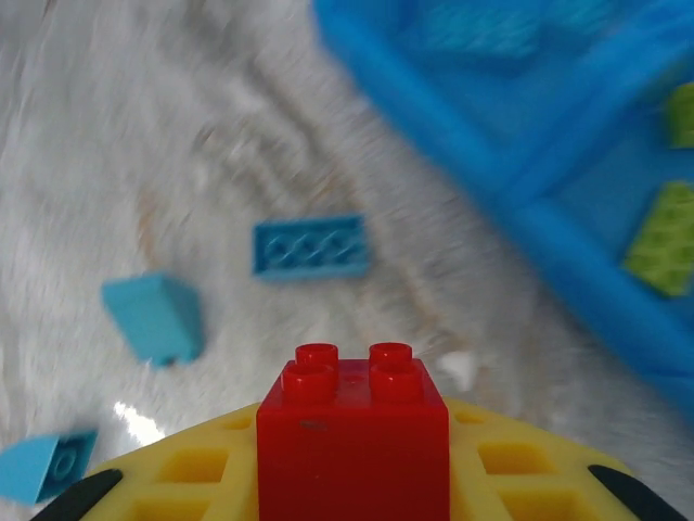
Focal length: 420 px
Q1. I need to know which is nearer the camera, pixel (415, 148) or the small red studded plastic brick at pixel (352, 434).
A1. the small red studded plastic brick at pixel (352, 434)

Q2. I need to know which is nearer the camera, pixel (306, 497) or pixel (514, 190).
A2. pixel (306, 497)

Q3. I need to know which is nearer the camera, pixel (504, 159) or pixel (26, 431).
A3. pixel (504, 159)

